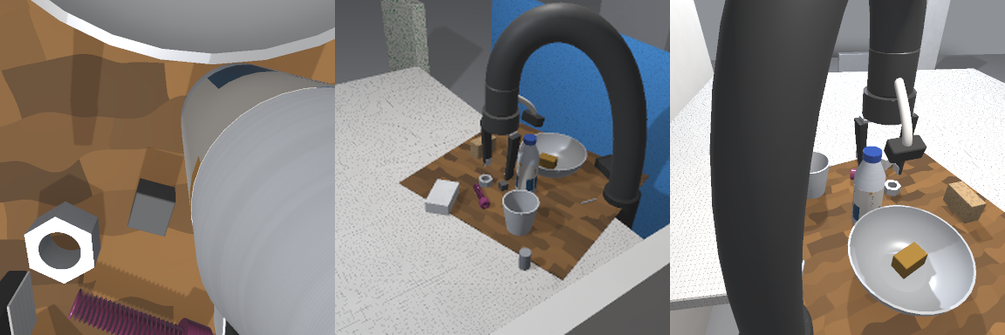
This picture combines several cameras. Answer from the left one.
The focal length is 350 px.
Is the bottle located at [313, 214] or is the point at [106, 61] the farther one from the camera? the point at [106, 61]
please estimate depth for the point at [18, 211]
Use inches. 7 inches
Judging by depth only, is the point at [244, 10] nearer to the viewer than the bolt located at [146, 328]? yes
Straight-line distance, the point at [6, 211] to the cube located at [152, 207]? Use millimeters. 80 millimeters
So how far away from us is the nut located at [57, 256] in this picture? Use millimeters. 182 millimeters
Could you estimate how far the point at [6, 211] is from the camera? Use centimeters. 18 centimeters
